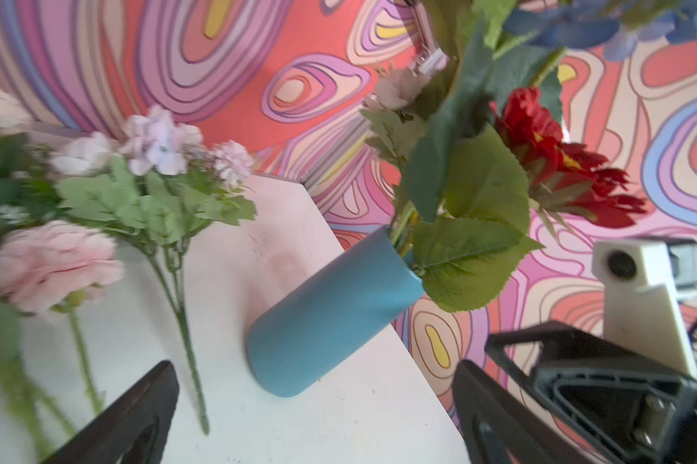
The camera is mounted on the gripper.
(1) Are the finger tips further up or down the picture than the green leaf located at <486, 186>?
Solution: In the picture, the finger tips appear further down.
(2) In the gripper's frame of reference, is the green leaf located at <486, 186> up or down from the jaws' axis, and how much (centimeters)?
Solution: The up/down offset of the green leaf located at <486, 186> from the tool axis, in the gripper frame, is 2.3 centimeters up.
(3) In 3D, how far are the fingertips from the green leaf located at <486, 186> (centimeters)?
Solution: About 15.5 centimeters from the green leaf located at <486, 186>.
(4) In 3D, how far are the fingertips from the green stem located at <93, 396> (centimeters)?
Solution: About 20.3 centimeters from the green stem located at <93, 396>.
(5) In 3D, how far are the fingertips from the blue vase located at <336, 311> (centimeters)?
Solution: About 18.8 centimeters from the blue vase located at <336, 311>.
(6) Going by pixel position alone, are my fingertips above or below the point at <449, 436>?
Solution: In the photo, the fingertips are above the point at <449, 436>.
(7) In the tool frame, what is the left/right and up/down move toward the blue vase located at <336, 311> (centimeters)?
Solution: To line the gripper up with the blue vase located at <336, 311> in its own frame, it should move 2.3 centimeters right and 11.4 centimeters down.
